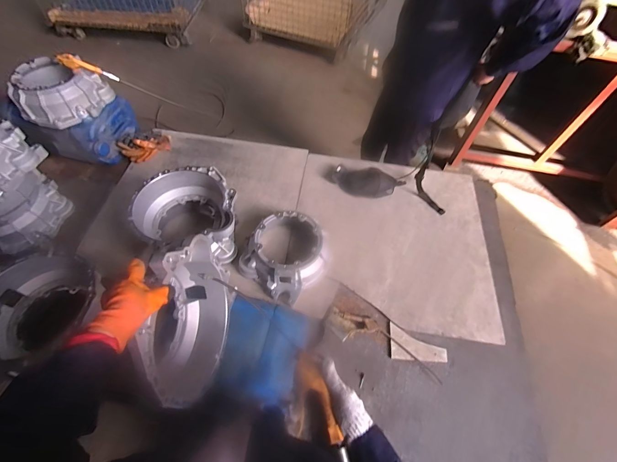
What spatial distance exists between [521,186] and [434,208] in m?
1.456

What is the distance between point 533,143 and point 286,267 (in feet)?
7.035

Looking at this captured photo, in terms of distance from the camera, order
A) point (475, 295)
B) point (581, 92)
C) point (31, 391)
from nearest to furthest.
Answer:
point (31, 391) → point (475, 295) → point (581, 92)

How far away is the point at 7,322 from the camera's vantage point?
929 mm

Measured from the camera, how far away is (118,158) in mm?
1489

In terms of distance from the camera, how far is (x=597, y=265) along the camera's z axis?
6.577ft

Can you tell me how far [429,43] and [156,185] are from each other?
42.38 inches

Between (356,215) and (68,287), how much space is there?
3.668 feet

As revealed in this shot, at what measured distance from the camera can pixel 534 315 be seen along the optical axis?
1.961 m

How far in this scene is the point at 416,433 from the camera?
0.922 meters

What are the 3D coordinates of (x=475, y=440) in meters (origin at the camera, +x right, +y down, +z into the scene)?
(0.493, 0.620, 0.904)

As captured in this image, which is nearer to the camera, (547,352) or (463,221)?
(463,221)

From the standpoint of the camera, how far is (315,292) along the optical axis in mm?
1132

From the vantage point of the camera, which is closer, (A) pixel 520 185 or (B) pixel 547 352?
(B) pixel 547 352

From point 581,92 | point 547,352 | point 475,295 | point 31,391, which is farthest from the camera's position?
point 581,92

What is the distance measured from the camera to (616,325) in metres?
1.694

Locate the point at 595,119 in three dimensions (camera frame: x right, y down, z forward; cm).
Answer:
(174.0, -67.8, 185.7)

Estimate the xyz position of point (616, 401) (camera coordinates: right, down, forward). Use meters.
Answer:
(1.487, 0.824, 1.479)

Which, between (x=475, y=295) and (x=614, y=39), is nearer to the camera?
(x=475, y=295)

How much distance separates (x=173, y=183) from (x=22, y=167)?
1.793ft

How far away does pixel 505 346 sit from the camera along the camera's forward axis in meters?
1.065

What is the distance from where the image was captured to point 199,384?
2.413ft

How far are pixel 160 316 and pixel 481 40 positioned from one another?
1245 millimetres
